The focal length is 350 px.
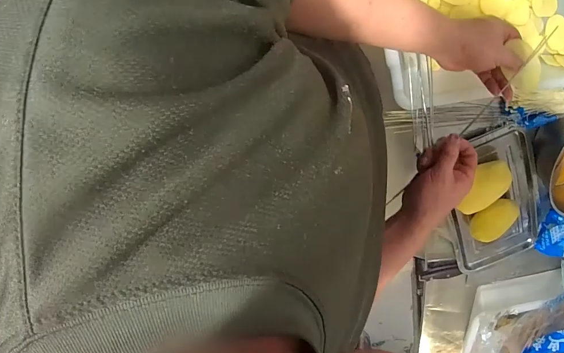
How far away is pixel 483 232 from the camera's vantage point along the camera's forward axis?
2.079 feet

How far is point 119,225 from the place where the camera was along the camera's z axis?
99 millimetres

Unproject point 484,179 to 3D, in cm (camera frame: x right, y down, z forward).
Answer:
(36.8, 1.0, 56.3)

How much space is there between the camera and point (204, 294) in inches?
4.49

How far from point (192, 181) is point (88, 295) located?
0.168 ft

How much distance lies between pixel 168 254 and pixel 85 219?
3.0cm

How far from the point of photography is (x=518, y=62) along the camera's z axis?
34.3 cm

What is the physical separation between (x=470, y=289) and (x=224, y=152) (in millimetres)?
823

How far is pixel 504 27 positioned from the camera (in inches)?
13.40

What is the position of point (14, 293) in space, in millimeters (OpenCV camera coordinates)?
(-81, 38, 81)

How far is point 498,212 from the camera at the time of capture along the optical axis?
0.616 m

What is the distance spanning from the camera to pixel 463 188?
1.345 ft

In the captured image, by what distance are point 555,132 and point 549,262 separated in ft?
1.146

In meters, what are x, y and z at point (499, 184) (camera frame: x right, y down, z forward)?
(0.398, 0.020, 0.552)

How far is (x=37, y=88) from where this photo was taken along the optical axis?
0.079 meters

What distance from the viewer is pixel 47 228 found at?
8.7 cm
